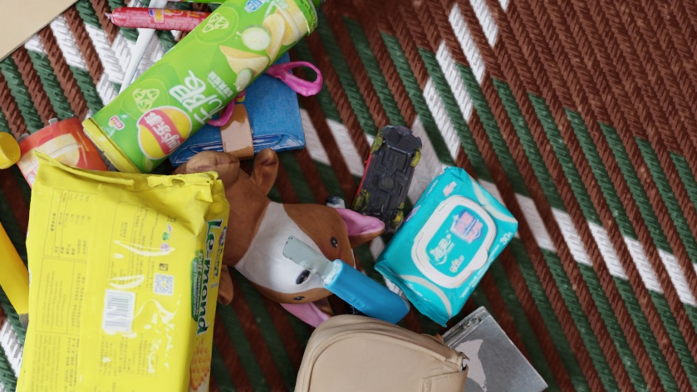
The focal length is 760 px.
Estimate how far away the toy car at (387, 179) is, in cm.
74.2
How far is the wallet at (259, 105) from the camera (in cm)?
72.3
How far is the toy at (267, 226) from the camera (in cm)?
67.8
